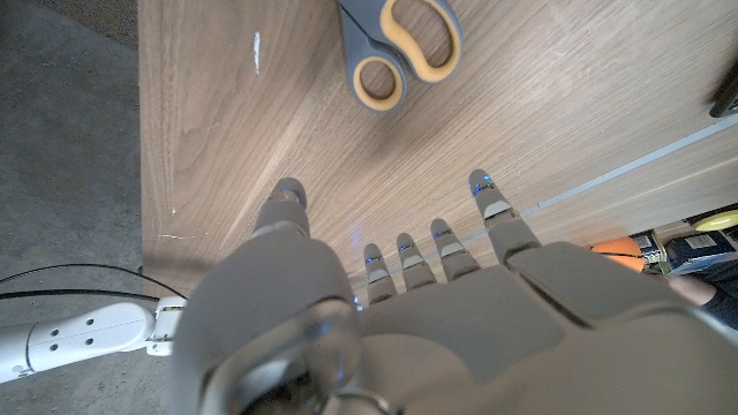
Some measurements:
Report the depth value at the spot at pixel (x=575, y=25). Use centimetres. Its depth is about 17.6 cm.
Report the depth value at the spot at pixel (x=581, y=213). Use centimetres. Its depth is about 40.6 cm.
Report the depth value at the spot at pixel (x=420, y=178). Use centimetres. Its depth is about 31.1 cm.
